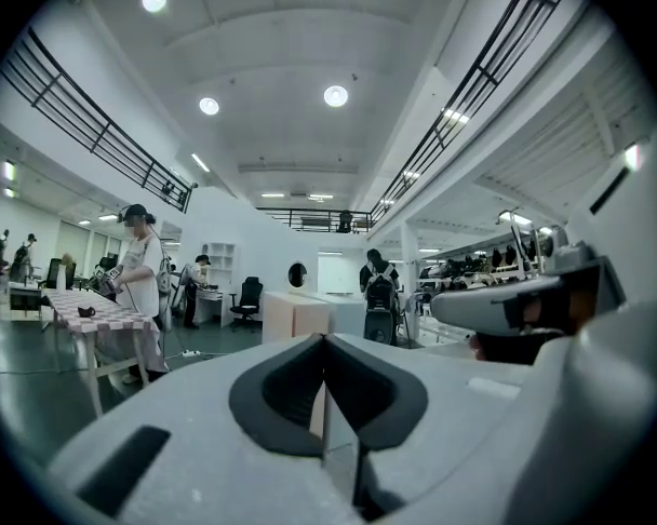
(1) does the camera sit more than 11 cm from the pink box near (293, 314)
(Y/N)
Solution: Y
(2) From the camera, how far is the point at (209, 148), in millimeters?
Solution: Depth: 4206 mm.
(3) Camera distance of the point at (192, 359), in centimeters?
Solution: The camera is 149.3 cm from the point at (192, 359).
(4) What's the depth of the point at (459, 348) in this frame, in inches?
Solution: About 26.8 in from the camera.
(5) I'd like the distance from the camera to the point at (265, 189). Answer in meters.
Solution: 7.648 m, roughly.
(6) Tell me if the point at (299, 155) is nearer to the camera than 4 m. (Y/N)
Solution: N
